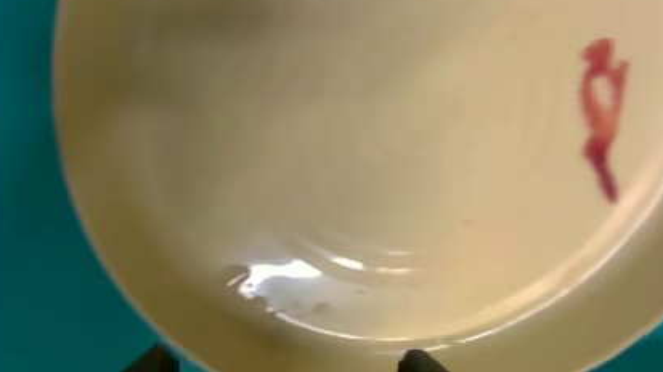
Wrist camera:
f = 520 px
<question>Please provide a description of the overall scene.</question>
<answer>A round, cream-coloured dish with a glossy surface fills most of the view against a teal background. A reddish, elongated piece of residue lies towards the right, and a bright reflection appears near the lower part of the dish. Two dark tips, probably belonging to the gripper, are partly visible at the bottom edge.</answer>
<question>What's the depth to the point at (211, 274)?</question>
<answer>15.5cm</answer>
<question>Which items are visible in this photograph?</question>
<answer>A dish, reddish residue, dark gripper tips</answer>
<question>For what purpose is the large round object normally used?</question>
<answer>Holding or serving food</answer>
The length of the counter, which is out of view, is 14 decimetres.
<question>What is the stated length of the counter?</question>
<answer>The stated length of the counter is 14 decimetres.</answer>
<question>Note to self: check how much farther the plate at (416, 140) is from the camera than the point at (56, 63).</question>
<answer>2.0cm</answer>
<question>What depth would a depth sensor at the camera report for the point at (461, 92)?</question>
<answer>14.7cm</answer>
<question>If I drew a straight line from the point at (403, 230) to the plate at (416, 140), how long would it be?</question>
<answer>2.7cm</answer>
